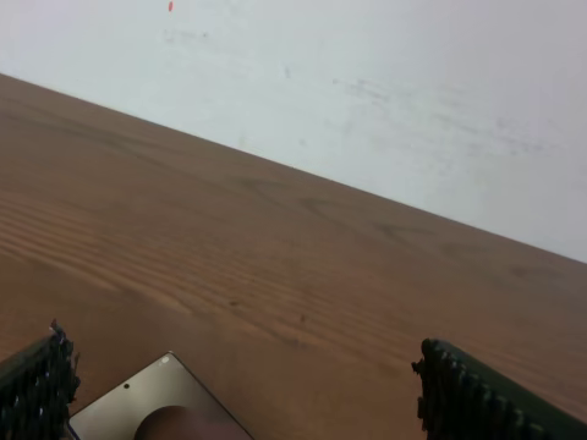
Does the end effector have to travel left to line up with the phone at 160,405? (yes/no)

yes

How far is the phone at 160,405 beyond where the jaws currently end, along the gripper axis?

Depth-wise, along the approach, the phone at 160,405 lies in front of the fingers by 3.8 inches.

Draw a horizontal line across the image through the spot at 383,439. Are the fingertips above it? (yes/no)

Yes.

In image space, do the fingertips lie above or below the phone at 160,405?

The fingertips appear above the phone at 160,405 in the photo.

